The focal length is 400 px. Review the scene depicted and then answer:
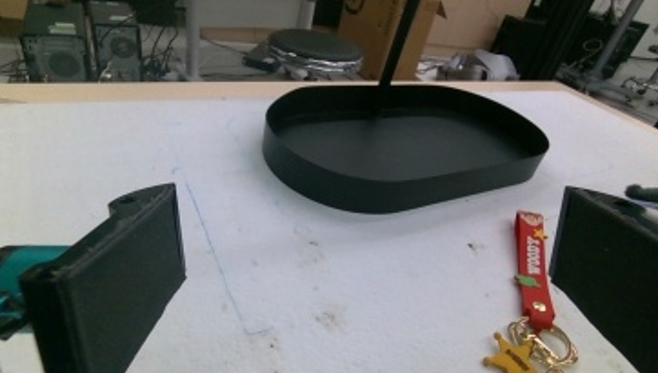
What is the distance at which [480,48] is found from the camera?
2.88 metres

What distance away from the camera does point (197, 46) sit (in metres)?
1.72

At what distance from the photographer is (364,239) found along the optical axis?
0.27 meters

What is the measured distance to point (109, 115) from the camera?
329 mm

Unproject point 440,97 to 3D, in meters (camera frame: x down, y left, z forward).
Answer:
(-0.105, -0.131, 0.463)

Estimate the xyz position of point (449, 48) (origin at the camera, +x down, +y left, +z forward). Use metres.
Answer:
(-0.981, -0.856, 2.781)

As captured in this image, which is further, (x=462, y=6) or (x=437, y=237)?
(x=462, y=6)

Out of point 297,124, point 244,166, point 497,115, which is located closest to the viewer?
point 244,166

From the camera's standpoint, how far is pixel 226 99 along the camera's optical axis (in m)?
0.39

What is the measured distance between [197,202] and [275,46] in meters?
1.03

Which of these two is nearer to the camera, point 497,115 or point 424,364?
point 424,364

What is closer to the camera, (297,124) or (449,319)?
(449,319)

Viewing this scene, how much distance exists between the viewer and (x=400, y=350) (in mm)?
204

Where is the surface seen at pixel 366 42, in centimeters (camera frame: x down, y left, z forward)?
(-83.2, -21.5, 227.0)

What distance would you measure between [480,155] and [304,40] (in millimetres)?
1008

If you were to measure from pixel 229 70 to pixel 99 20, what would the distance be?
0.80m

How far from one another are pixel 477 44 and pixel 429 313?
301.5 centimetres

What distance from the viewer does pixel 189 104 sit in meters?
0.37

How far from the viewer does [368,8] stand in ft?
7.21

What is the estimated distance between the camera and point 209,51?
2.32 m

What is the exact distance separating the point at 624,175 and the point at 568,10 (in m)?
2.01

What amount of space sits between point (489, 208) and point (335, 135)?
0.15m

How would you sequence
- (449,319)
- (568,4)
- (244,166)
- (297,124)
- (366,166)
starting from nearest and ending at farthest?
(449,319), (244,166), (366,166), (297,124), (568,4)
